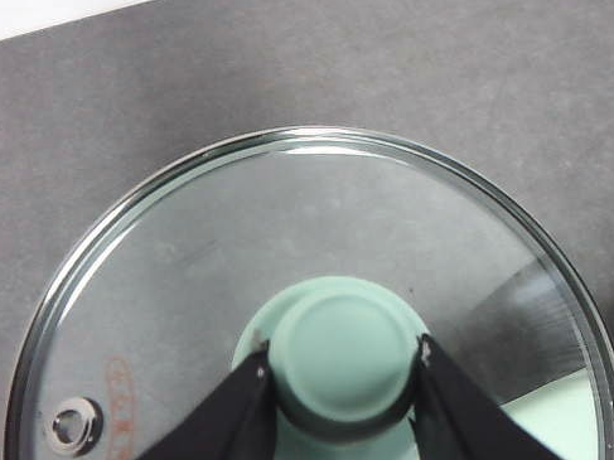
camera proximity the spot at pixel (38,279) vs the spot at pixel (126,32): The spot at pixel (38,279)
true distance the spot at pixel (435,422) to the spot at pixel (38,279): 33.6 centimeters
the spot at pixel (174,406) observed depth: 15.3 centimeters
